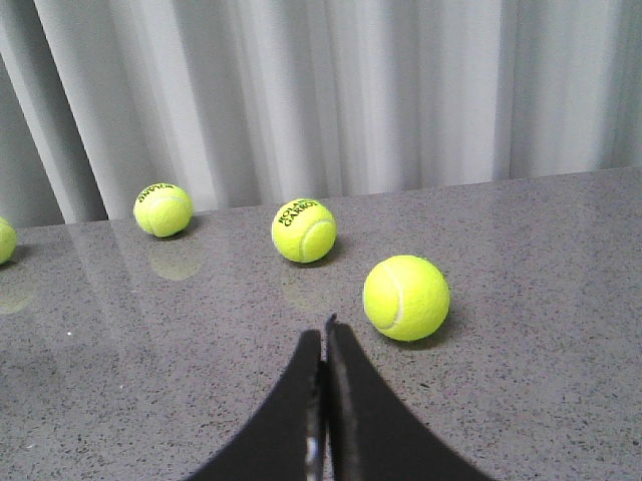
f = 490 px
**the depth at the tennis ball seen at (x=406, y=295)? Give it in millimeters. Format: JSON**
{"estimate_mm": 362}

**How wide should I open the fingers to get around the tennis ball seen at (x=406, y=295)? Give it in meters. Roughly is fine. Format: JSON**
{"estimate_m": 0.06}

